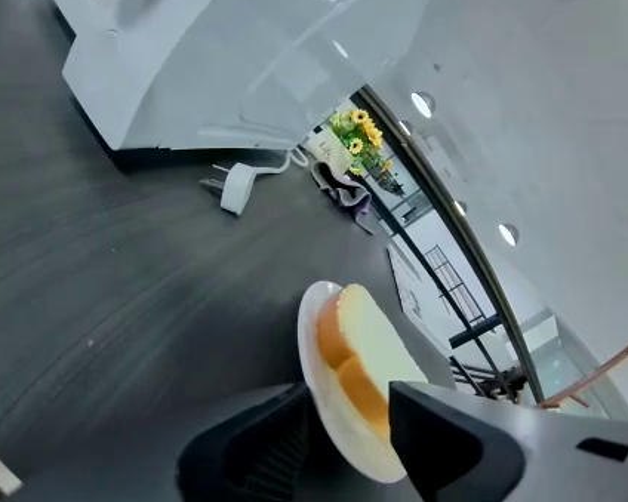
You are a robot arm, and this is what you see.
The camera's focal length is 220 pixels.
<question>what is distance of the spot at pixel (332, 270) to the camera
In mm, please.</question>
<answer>About 248 mm.</answer>
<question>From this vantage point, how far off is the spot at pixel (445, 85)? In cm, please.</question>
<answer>That's 329 cm.</answer>
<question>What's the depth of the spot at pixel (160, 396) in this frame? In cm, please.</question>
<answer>It's about 7 cm away.</answer>
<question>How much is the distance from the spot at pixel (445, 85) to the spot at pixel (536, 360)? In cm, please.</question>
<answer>Looks like 603 cm.</answer>
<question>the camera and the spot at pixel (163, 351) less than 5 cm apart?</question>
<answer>Nope</answer>
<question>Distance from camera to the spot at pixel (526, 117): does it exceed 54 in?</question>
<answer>Yep</answer>
